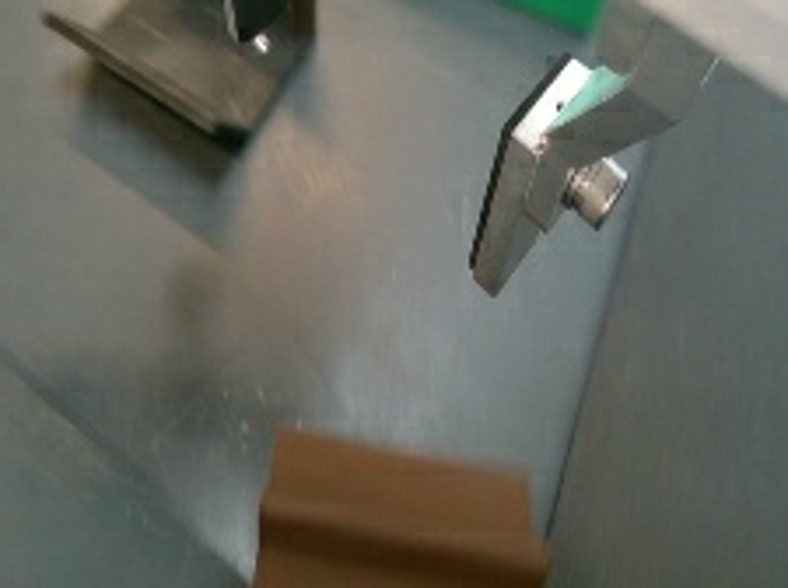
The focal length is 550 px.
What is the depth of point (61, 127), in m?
0.320
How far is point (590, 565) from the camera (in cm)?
20.7
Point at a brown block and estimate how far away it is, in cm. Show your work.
Position in the image: (369, 547)
Opposite edges: (261, 526), (539, 581)
Apparent size = sqrt((539 - 261)^2 + (581 - 526)^2) = 283 px
True size ≈ 9.6 cm
Distance from the camera = focal length * true size / apparent size = 550 * 9.6 / 283 = 18.7 cm
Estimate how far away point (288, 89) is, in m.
0.340
